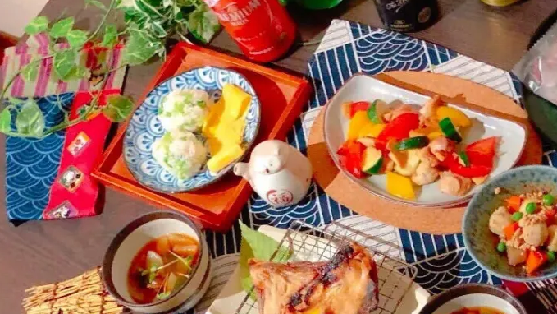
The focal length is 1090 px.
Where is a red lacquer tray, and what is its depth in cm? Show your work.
Position in the image: (228, 188)
Edges: (144, 200), (282, 70)
Size in pixels = √((282 − 144)² + (200 − 70)²) = 190 px
Real size ≈ 21.4 cm
Depth = focal length × real size ÷ size in pixels = 1090 × 21.4 ÷ 190 = 122.8 cm
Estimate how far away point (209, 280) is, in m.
1.155
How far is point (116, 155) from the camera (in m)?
1.263
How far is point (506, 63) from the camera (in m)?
1.161
